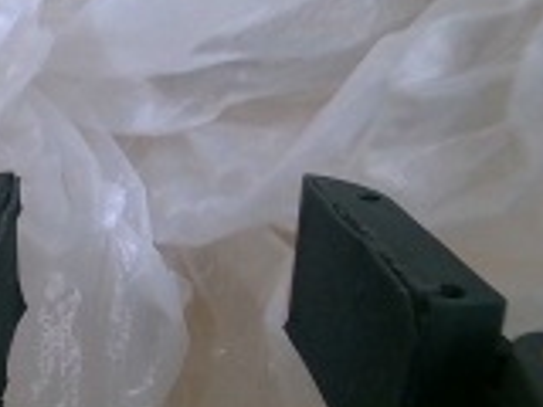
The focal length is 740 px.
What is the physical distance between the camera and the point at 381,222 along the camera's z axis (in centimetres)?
9.8

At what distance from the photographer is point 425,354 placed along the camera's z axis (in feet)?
0.27

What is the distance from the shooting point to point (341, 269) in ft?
0.32

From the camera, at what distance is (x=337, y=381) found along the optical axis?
0.10m
